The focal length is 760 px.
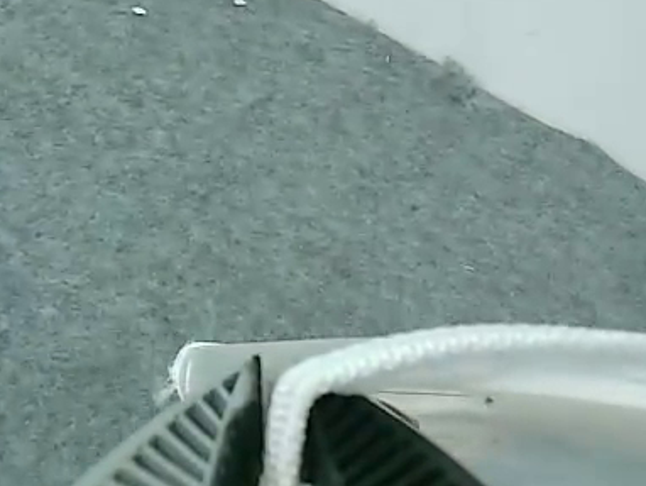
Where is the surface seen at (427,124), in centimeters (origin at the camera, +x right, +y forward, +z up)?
(5.8, 42.3, 6.5)

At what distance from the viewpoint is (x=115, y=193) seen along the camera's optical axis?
36.1 cm

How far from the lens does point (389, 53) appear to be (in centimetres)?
45.6

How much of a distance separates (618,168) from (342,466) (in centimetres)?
36.7

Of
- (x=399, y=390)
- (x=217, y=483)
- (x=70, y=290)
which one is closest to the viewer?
(x=217, y=483)

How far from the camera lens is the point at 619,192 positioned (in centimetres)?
41.2

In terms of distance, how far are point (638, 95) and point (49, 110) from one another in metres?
0.31

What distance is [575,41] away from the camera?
41.9 cm

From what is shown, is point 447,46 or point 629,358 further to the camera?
point 447,46

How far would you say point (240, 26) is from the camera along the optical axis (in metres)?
0.45

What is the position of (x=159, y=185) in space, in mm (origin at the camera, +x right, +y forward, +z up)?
(-78, 368, 27)

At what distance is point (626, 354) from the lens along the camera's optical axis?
0.14m

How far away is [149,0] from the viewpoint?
452 millimetres

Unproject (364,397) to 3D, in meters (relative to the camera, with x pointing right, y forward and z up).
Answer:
(0.007, 0.125, -0.025)

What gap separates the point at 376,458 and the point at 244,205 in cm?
27.0

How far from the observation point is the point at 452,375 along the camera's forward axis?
13.6 centimetres

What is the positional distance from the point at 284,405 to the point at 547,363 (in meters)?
0.05

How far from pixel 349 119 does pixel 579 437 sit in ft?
0.96

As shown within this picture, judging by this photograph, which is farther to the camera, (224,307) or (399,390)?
(224,307)

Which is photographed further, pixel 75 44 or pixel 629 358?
pixel 75 44

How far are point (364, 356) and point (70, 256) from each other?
23.7 centimetres

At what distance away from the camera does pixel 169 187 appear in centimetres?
36.8

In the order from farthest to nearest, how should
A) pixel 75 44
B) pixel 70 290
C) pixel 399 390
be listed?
1. pixel 75 44
2. pixel 70 290
3. pixel 399 390
